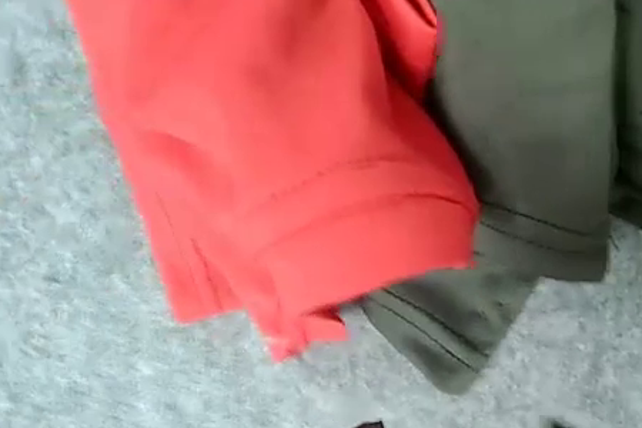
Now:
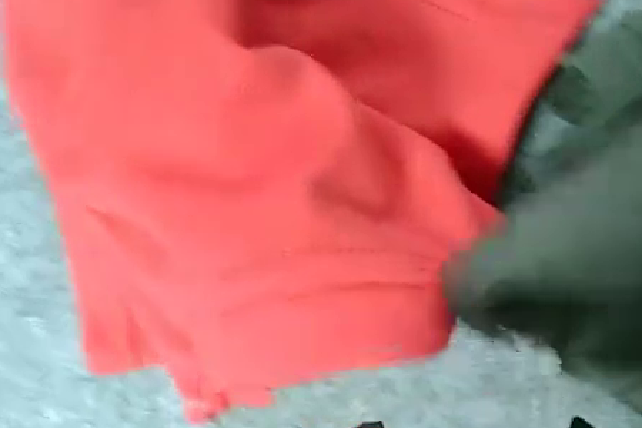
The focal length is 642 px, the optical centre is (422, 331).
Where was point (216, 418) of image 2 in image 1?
[299, 356]
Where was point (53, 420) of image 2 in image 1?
[146, 372]
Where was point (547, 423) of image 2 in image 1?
[620, 332]
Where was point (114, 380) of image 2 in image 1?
[198, 327]
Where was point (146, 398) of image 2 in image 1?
[231, 343]
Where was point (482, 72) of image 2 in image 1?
out of view
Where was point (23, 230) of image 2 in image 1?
[99, 194]
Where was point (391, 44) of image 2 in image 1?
out of view
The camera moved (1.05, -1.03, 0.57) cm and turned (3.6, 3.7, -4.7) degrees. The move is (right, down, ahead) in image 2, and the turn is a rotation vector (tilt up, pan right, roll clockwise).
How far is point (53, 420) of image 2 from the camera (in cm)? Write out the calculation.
In image 1: (146, 372)
Lens distortion: small
Without the rotation = (146, 372) rotated by (-3.6, -3.7, 4.7) degrees = (90, 389)
Parallax in x = 90 − 53 = 37 px
Pixels from centre = 90 − 422 = -332 px
Depth = (focal length × move right − pixels from centre × move ahead) ÷ parallax = (642 × 1.05 − (-332) × 0.57) ÷ 37 = (674.1 − (-189.24)) ÷ 37 = 863.34 ÷ 37 = 23.3 cm
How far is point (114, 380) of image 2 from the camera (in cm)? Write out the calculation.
In image 1: (198, 327)
Lens distortion: small
Without the rotation = (198, 327) rotated by (-3.6, -3.7, 4.7) degrees = (150, 347)
Parallax in x = 150 − 114 = 36 px
Pixels from centre = 150 − 422 = -272 px
Depth = (focal length × move right − pixels from centre × move ahead) ÷ parallax = (642 × 1.05 − (-272) × 0.57) ÷ 36 = (674.1 − (-155.04)) ÷ 36 = 829.14 ÷ 36 = 23.0 cm
